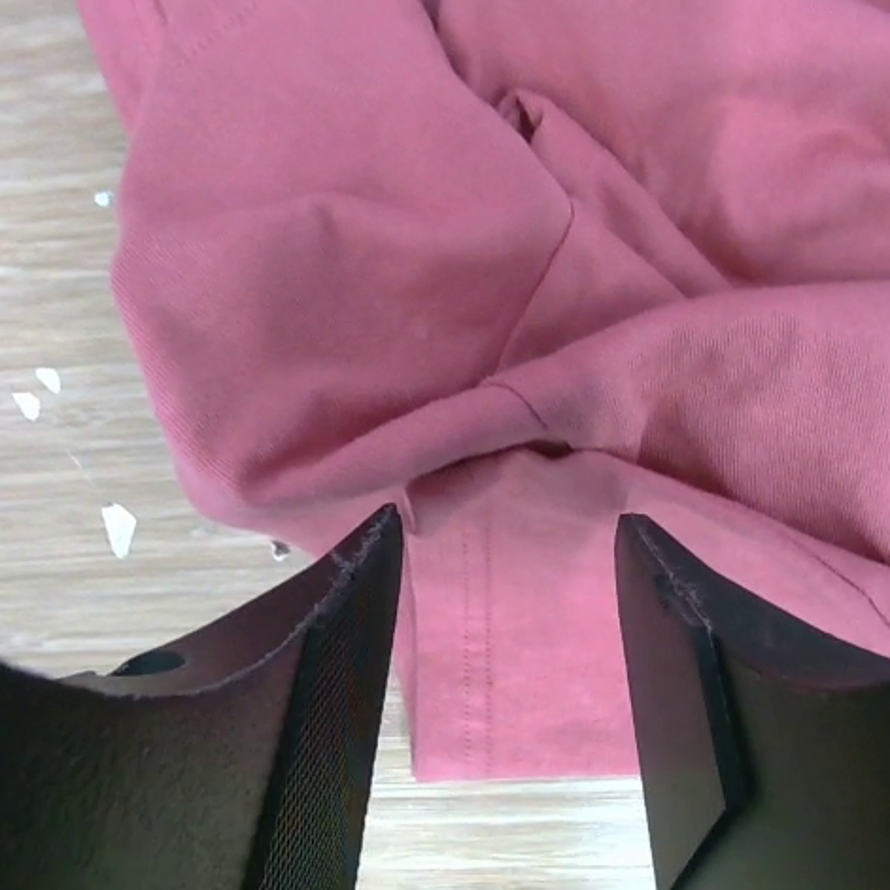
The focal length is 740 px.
Q: Is the pixel column number of the cloth at [753, 265] lower than that of the image's centre column?
A: no
Q: To group a napkin with the small white scrap at [119, 522], which side of the photo, right or left, should it be placed on?
A: left
